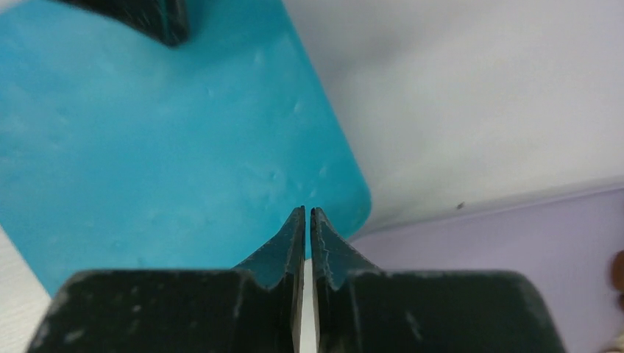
Between the spot at pixel (x=618, y=216) and the spot at pixel (x=134, y=261), which is further from where the shot was taken? The spot at pixel (x=618, y=216).
please estimate depth for the spot at pixel (x=424, y=129) About 234 mm.
Tell me: the spot at pixel (x=16, y=168) or the spot at pixel (x=306, y=314), which is nearer the camera? The spot at pixel (x=306, y=314).
Determine the distance from the spot at pixel (x=306, y=314) to the spot at pixel (x=16, y=168). About 162 mm.
Please report the distance between the lens and the spot at pixel (x=311, y=76). About 160 mm.
